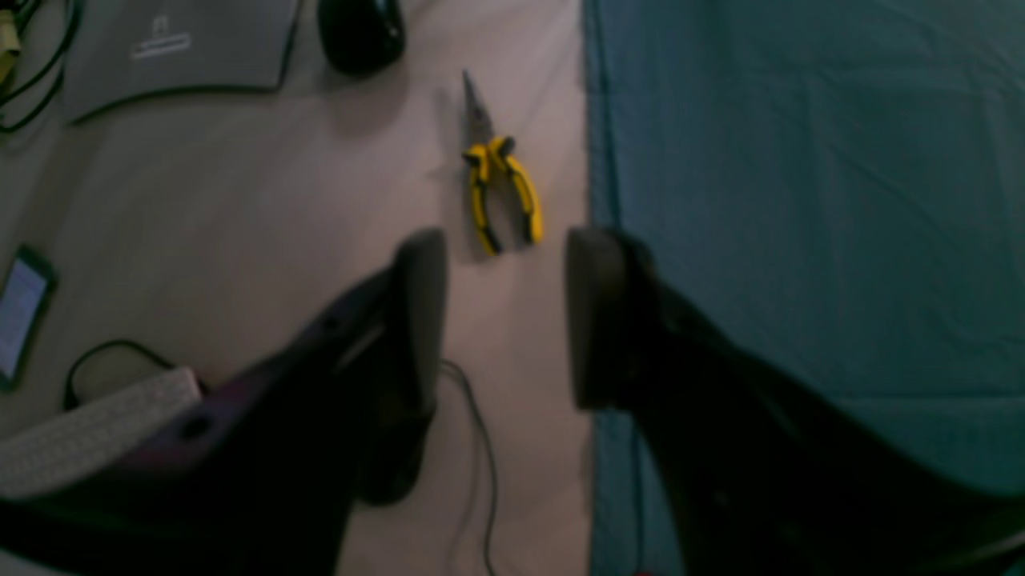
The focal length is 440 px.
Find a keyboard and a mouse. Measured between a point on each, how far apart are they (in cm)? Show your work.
Keyboard: at (88, 433), depth: about 37.6 cm
Mouse: at (360, 34), depth: about 37.5 cm
Offset in the image plane: about 42.4 cm
Depth offset = 37.6 - 37.5 = 0.1 cm
Straight-line distance = sqrt(offset in the image plane^2 + depth offset^2) = sqrt(42.4^2 + 0.1^2) = 42.4 cm
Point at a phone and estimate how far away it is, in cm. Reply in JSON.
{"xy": [20, 312], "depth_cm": 44.5}
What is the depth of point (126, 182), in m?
0.440
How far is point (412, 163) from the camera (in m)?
0.386
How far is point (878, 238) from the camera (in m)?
0.318
